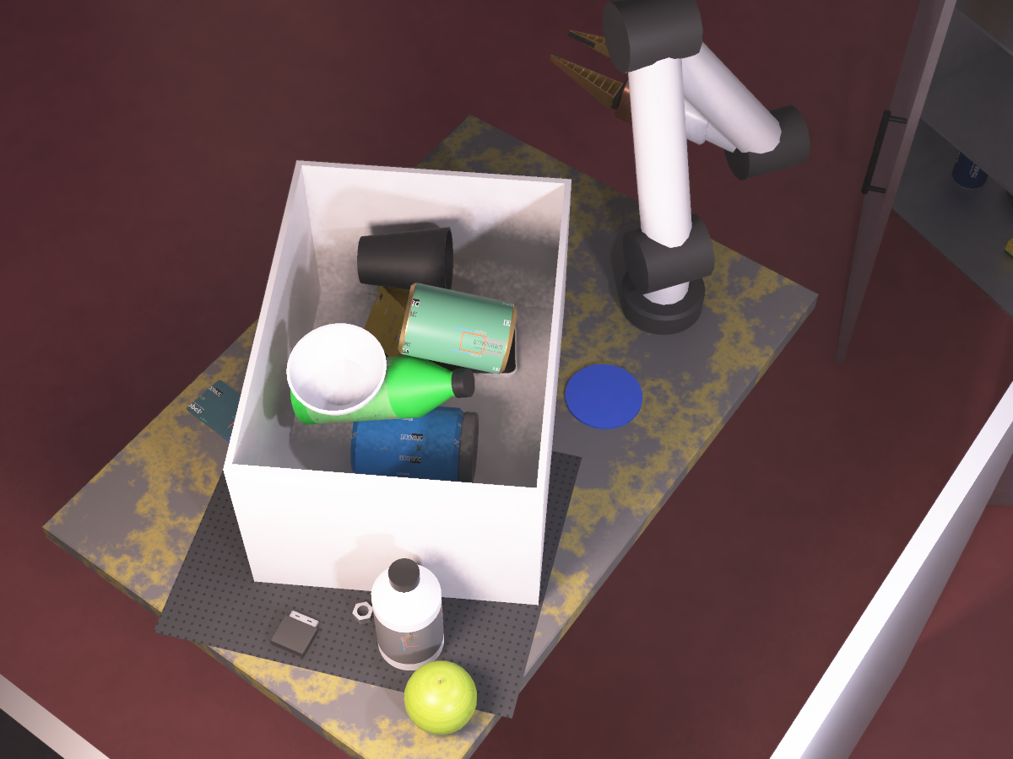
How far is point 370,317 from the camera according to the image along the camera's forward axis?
1.710m

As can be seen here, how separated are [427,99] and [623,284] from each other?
1367 mm

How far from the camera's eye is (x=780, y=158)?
1.832 m

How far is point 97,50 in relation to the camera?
3114 mm

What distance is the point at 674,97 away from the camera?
62.84 inches

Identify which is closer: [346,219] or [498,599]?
[498,599]

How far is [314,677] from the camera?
4.986 feet

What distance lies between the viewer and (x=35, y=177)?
2.903 metres

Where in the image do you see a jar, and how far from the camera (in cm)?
(418, 446), 158.8 cm

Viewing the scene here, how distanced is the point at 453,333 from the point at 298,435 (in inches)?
11.30

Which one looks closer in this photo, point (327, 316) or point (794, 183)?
point (327, 316)

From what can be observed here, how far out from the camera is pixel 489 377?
1732 millimetres

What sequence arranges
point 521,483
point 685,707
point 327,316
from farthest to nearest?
point 685,707 > point 327,316 > point 521,483

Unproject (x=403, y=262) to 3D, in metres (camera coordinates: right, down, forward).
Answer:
(-0.112, -0.127, 1.636)

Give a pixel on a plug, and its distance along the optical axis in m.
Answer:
(295, 633), 1.537 m

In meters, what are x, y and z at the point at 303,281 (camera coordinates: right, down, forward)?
(-0.229, -0.111, 1.693)

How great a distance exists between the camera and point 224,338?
2.676 meters

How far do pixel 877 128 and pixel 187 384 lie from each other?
1438 millimetres

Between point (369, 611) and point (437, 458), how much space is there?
0.574 ft
